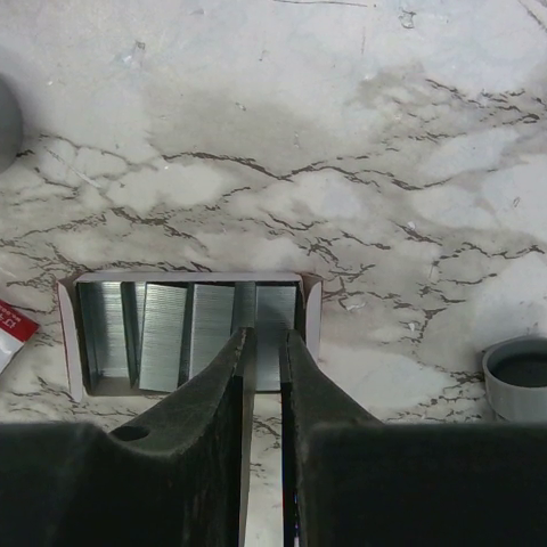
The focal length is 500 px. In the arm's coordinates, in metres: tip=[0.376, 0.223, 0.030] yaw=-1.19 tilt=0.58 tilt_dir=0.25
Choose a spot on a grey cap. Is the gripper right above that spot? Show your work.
Grey cap: at (531, 364)
Going straight down, the gripper lands at: (268, 326)
Error right in the picture ≈ 0.084 m
Error up in the picture ≈ -0.013 m
Picture right, in the arm's axes = (cos(yaw), sin(yaw)) = (cos(-1.19), sin(-1.19)) = (0.372, -0.928)
Picture up, in the arm's axes = (-sin(yaw), cos(yaw)) = (0.928, 0.372)
Move = error right × picture right + error up × picture up = 0.084 × (0.372, -0.928) + (-0.013) × (0.928, 0.372) = (0.019, -0.083) m
Goal = tip + move = (0.376, 0.223) + (0.019, -0.083) = (0.395, 0.140) m
Length of the move = √(0.019² + (-0.083)²) = 0.085 m
Lined up (within 0.02 m)? 0.085 ≥ 0.02, so no
